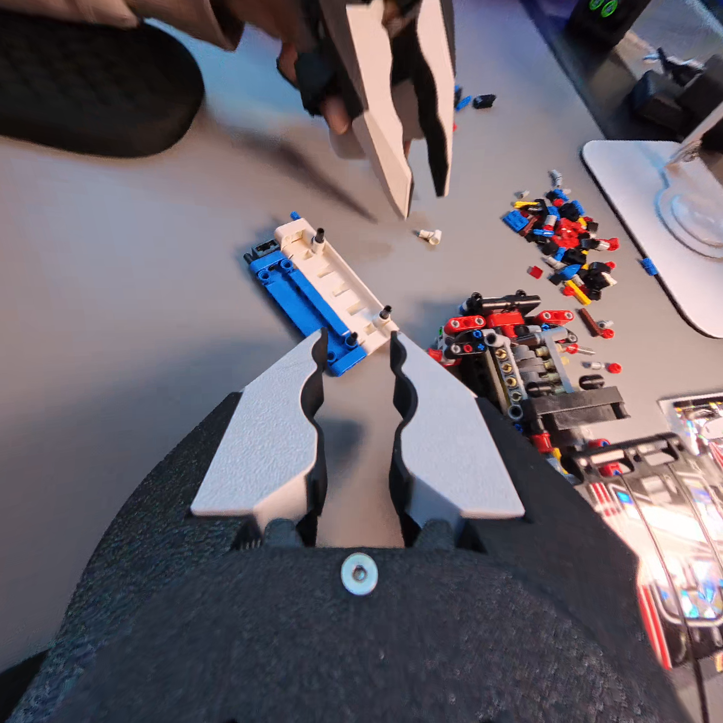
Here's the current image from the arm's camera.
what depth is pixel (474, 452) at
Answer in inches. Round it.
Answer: Around 3 inches
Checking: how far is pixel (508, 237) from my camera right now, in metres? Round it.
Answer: Around 0.25 metres
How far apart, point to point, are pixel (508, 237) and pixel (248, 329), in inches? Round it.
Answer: Around 8 inches
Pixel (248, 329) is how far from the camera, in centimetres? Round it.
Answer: Around 18 centimetres
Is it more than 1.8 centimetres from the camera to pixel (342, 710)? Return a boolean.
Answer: True
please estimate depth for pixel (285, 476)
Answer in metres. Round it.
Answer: Around 0.07 metres
